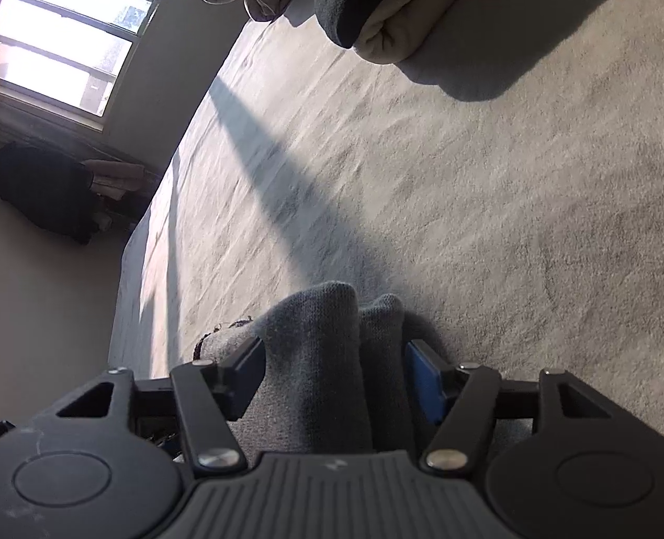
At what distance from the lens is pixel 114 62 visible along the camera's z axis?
2.116 m

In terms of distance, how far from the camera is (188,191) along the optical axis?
2.884 feet

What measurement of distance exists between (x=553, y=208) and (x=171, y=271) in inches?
30.17

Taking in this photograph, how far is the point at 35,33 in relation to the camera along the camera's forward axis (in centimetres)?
173.9

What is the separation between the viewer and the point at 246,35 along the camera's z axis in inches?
43.22

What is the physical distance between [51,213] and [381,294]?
9.195 ft

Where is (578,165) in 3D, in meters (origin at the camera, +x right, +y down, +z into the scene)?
(0.105, -0.043, 0.137)

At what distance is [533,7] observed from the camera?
0.173 m

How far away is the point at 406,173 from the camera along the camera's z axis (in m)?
0.238

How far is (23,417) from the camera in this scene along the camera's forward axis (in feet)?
4.628

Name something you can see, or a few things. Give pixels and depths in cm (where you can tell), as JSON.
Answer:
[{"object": "dark bag", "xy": [43, 188], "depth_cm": 208.9}, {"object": "window", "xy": [64, 15]}]

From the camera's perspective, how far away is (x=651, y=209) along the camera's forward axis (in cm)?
10.6

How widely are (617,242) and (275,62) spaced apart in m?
0.636

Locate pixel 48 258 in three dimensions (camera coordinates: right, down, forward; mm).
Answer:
(-1931, -51, 2138)

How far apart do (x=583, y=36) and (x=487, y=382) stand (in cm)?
18.0

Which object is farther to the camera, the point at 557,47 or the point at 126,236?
the point at 126,236

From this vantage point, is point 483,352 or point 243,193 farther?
point 243,193

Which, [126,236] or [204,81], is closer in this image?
[204,81]
